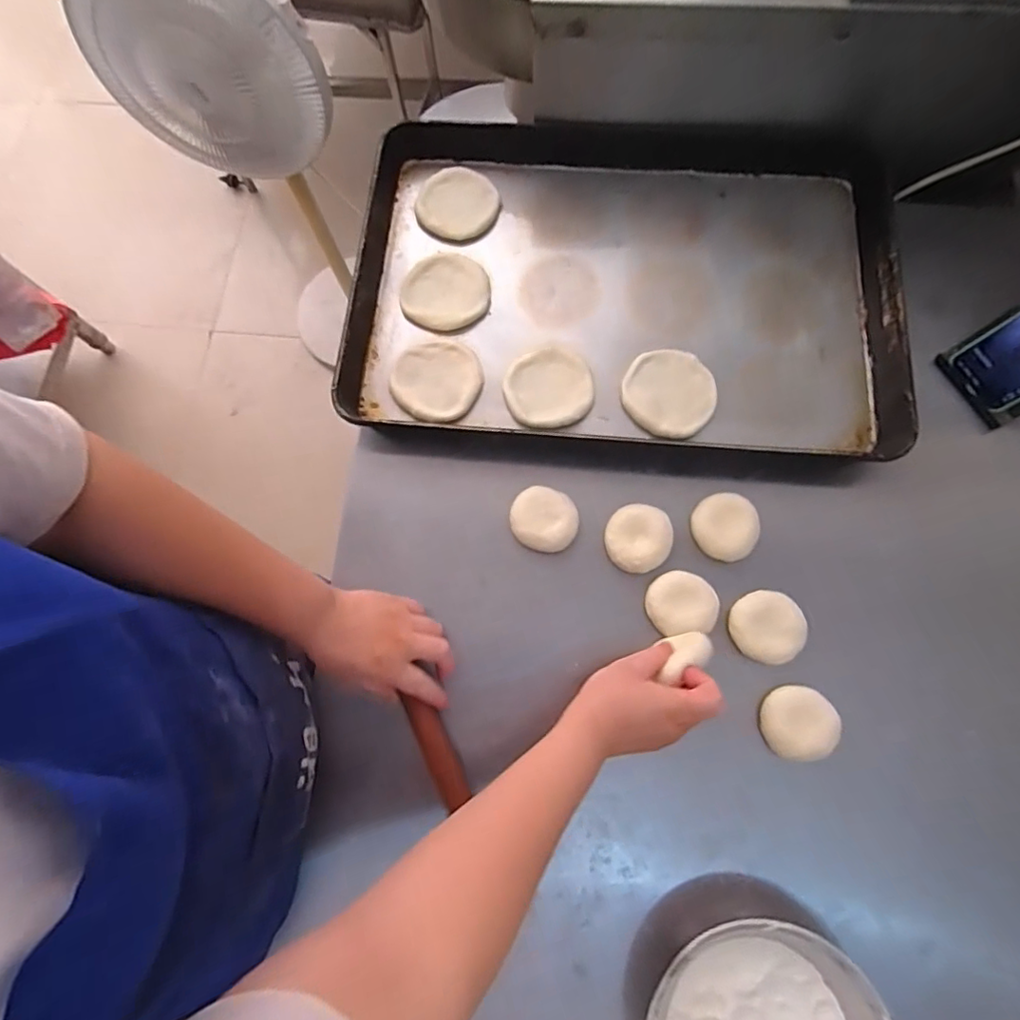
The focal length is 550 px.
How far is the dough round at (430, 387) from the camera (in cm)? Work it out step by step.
Edge pixels: (388, 382), (483, 382)
Actual span ≈ 10.8 cm
Apparent span = 483 − 388 = 95 px
Depth = focal length × actual span ÷ apparent span = 550 × 10.8 ÷ 95 = 62.5 cm
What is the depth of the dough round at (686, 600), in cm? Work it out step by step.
Edge pixels: (644, 603), (719, 603)
Actual span ≈ 7.6 cm
Apparent span = 719 − 644 = 75 px
Depth = focal length × actual span ÷ apparent span = 550 × 7.6 ÷ 75 = 55.7 cm
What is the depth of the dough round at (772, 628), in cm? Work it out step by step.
Edge pixels: (727, 627), (808, 627)
Actual span ≈ 7.9 cm
Apparent span = 808 − 727 = 81 px
Depth = focal length × actual span ÷ apparent span = 550 × 7.9 ÷ 81 = 53.6 cm
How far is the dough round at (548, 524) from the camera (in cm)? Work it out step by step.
Edge pixels: (508, 519), (579, 519)
Actual span ≈ 7.4 cm
Apparent span = 579 − 508 = 71 px
Depth = focal length × actual span ÷ apparent span = 550 × 7.4 ÷ 71 = 57.3 cm
